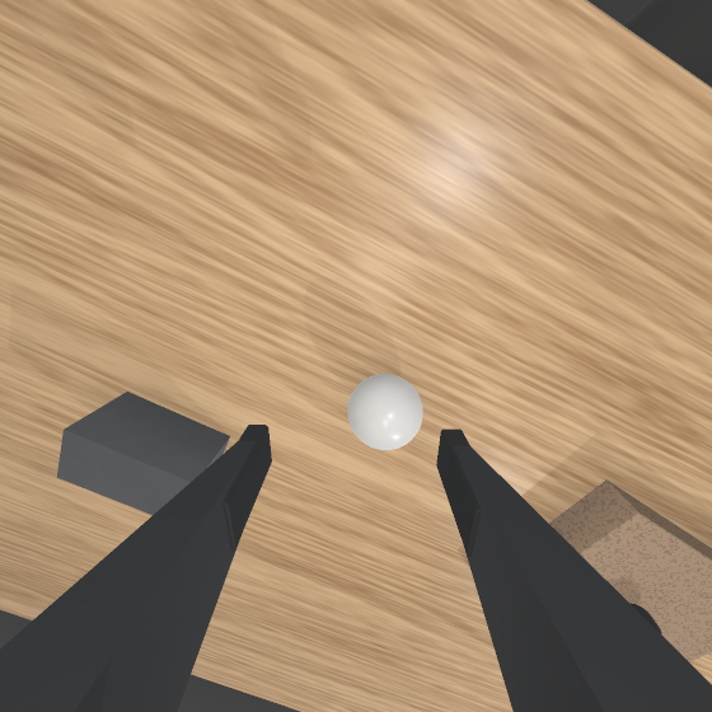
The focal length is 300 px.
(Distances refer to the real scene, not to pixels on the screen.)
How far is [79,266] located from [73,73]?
9.2 cm

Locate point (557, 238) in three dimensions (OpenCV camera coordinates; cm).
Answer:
(10.3, -6.0, 15.1)

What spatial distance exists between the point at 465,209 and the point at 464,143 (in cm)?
2.8

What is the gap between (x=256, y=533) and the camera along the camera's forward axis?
0.244 m

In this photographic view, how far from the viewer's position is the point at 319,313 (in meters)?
0.173

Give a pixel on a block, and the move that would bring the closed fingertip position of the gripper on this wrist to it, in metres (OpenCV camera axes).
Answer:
(137, 451), offset (-0.124, 0.020, 0.055)

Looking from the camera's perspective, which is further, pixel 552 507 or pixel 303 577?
pixel 303 577

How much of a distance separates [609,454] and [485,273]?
15.1cm

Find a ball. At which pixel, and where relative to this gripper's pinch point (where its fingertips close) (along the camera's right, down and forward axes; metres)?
(384,412), offset (0.015, -0.006, 0.034)

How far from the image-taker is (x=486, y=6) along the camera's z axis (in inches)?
4.81

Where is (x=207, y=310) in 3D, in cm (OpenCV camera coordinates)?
(-8.9, -2.7, 17.7)

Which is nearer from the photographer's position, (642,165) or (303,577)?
(642,165)

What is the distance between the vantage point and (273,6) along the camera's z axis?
0.415 feet

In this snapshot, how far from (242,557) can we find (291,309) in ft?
0.742

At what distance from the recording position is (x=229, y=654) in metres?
0.312

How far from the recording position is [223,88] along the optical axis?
0.138 meters

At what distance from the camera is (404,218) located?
0.152 m

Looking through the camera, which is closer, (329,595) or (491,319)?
(491,319)

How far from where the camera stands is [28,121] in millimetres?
148

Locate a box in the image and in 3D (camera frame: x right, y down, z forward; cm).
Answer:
(646,563), at (18.7, 13.4, 19.0)
